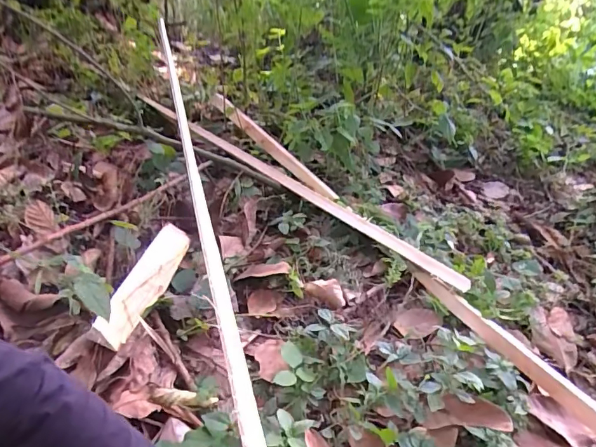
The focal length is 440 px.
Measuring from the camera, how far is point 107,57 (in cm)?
140.8

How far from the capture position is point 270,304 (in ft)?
2.719

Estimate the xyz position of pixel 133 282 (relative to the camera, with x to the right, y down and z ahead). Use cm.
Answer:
(-27.8, 10.0, 75.2)

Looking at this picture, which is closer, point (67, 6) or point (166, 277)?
point (166, 277)

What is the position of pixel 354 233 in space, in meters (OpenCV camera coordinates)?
(0.120, 0.021, 0.944)

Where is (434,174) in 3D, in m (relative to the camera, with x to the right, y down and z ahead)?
(0.400, -0.142, 1.297)

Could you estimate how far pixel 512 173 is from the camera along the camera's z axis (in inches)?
54.57

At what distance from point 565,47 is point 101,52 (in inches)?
71.04

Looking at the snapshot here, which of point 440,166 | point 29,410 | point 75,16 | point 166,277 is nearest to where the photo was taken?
point 29,410

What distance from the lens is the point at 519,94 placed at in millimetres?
1685

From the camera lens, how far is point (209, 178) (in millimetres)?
1103

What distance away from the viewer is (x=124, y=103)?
1.241 meters

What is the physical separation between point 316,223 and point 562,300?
0.537 m

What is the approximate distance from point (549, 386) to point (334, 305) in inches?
14.49

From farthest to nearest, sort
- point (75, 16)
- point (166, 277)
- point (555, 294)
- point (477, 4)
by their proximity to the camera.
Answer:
1. point (477, 4)
2. point (75, 16)
3. point (555, 294)
4. point (166, 277)

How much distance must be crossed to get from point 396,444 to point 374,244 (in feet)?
1.311

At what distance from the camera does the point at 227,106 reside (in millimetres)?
1356

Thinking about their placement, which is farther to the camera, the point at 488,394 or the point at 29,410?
the point at 488,394

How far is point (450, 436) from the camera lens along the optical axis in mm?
661

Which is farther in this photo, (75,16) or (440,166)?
(75,16)

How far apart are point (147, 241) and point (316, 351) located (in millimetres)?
435

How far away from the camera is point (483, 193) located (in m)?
1.297

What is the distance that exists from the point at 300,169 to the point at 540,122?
97.3 centimetres
